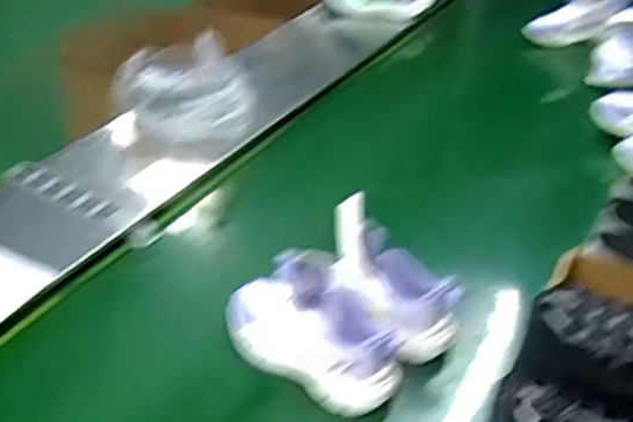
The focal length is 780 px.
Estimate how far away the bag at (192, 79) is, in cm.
134.4
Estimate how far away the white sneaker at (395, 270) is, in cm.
93.2
